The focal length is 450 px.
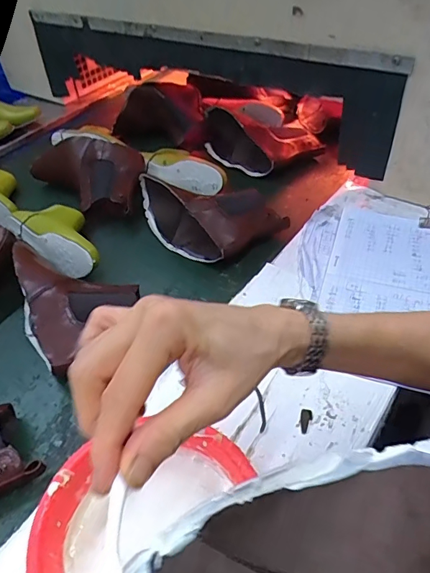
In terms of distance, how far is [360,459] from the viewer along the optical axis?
0.271m

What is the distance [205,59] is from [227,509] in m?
0.834

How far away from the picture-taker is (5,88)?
1.325 meters

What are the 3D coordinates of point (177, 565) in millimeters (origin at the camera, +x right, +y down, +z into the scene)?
(-17, 129, 206)

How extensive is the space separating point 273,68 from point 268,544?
77.5 centimetres

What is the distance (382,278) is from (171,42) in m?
0.624

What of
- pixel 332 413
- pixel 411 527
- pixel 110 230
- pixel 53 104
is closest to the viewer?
pixel 411 527

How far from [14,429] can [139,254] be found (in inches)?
13.84

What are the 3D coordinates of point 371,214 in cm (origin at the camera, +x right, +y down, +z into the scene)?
(26.1, -12.0, 74.4)

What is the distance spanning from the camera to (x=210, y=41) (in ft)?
2.699

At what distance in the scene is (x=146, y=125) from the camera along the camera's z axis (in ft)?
3.419

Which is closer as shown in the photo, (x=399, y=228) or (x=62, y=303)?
(x=62, y=303)

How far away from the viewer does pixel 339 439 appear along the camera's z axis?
48.3 cm

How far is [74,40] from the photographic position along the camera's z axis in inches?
40.66

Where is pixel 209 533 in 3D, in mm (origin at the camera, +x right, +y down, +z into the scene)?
(-3, 126, 227)

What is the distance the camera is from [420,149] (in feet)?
2.299

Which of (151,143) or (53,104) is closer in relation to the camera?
(151,143)

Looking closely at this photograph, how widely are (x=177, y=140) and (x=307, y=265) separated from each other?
1.716ft

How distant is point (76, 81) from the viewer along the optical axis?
3.927 feet

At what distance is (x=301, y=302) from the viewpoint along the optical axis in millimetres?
300

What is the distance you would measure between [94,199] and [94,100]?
654 millimetres

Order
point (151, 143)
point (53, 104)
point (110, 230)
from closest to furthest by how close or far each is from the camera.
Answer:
1. point (110, 230)
2. point (151, 143)
3. point (53, 104)

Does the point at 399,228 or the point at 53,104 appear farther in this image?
the point at 53,104
